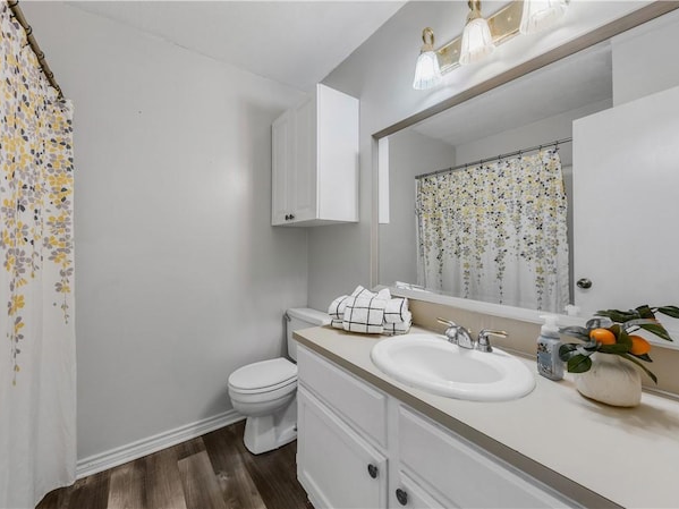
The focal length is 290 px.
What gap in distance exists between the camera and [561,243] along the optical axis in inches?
37.8

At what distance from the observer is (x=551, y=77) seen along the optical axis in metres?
1.00

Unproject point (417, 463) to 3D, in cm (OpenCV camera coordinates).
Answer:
(21, 56, 78)

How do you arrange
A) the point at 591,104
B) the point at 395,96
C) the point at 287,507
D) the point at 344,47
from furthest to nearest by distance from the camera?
the point at 344,47
the point at 395,96
the point at 287,507
the point at 591,104

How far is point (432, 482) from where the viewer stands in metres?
0.74

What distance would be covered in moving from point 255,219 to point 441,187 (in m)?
1.30

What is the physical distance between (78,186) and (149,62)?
83 centimetres

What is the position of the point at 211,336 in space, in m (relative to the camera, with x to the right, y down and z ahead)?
(-0.83, 0.53, 1.90)

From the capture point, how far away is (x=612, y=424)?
25.0 inches

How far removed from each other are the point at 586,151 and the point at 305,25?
1579 millimetres

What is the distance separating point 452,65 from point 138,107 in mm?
1696

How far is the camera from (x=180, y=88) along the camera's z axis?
1.81 m

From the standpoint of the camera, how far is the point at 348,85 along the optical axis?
190 centimetres

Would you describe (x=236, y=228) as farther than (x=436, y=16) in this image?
Yes

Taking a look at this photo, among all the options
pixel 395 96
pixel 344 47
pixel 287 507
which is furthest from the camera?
pixel 344 47

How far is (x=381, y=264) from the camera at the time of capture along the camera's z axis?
65.5 inches

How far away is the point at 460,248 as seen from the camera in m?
1.26

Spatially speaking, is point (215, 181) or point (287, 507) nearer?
point (287, 507)

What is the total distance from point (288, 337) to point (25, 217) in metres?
1.53

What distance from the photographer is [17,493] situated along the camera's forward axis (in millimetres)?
1025

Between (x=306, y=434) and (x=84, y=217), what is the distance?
157 centimetres

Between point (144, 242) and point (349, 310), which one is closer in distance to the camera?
point (349, 310)

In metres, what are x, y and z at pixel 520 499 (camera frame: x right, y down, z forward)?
(0.35, 0.48, 0.56)
